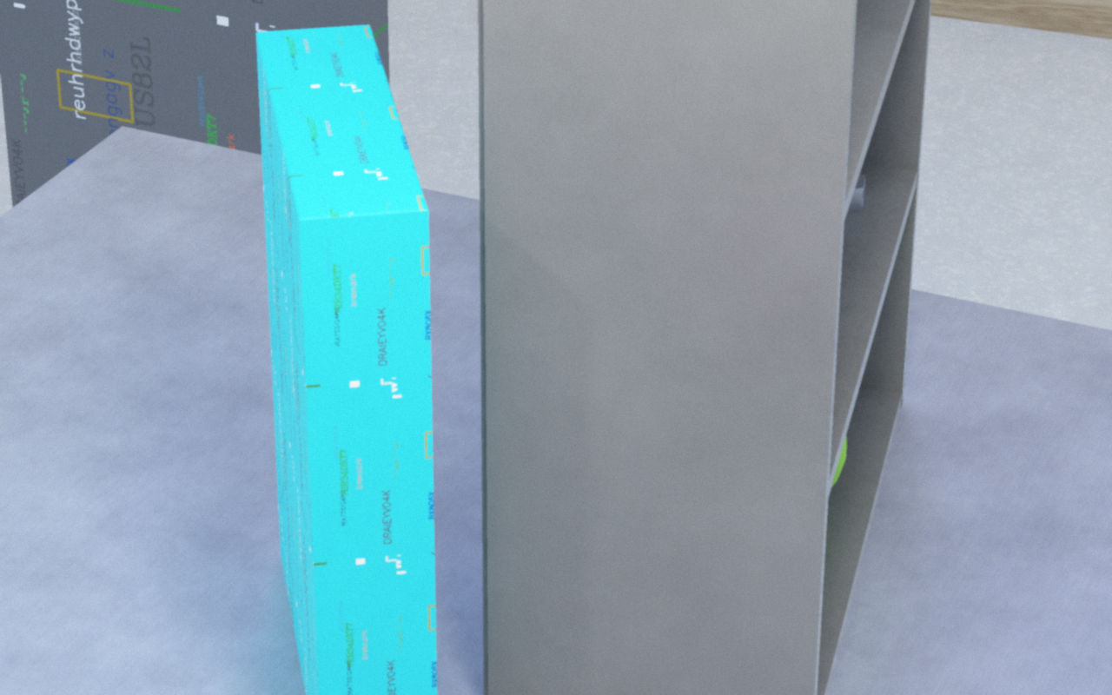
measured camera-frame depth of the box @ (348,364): 4.2 feet
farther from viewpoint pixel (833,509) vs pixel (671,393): Pixel (833,509)
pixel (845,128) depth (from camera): 4.1 feet
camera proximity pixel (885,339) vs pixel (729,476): Pixel (729,476)
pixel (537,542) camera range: 4.6 feet
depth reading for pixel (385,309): 4.2 feet
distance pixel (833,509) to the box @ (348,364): 1.3 feet
